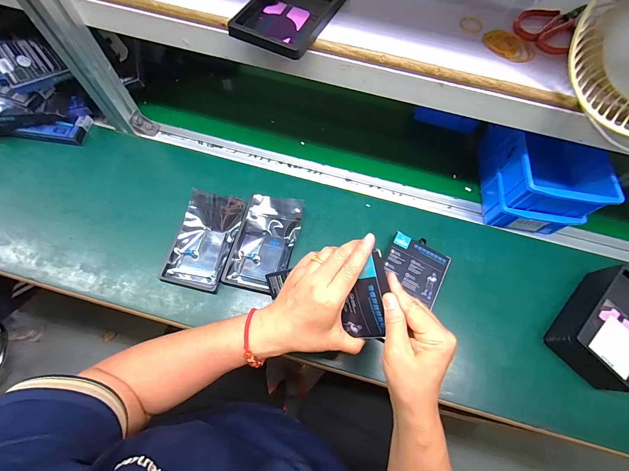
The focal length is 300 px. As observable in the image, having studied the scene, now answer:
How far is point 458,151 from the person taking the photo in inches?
24.18

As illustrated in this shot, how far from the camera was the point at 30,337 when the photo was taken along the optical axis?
1018mm

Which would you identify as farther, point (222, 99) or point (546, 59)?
point (222, 99)

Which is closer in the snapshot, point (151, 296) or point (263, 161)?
point (151, 296)

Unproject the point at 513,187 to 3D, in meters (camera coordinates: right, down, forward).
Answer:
(0.304, -0.073, 0.453)

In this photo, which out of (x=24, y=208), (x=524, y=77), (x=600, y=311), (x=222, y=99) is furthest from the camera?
(x=222, y=99)

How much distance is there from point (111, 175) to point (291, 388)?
0.498 metres

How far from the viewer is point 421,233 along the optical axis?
19.69 inches

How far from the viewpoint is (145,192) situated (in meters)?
0.517

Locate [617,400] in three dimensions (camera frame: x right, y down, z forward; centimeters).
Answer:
(44.5, 24.2, 43.5)

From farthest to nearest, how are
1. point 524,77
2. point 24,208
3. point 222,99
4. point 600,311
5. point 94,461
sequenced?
point 222,99 > point 24,208 > point 600,311 > point 524,77 > point 94,461

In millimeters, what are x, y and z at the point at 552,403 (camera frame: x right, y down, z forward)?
(347, 245, 432)

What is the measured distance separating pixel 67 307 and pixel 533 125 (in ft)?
5.122

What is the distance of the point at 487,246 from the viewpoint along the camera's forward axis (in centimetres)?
50.2

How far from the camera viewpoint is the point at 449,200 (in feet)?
1.803

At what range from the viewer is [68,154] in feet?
1.763

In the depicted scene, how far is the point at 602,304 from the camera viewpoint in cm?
42.6

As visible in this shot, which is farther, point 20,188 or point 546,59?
point 20,188

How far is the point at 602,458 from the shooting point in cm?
81.8

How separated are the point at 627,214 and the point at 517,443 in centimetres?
80.8

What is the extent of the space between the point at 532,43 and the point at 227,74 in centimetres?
55.2

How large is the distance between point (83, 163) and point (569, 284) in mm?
867

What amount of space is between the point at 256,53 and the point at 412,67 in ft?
0.655
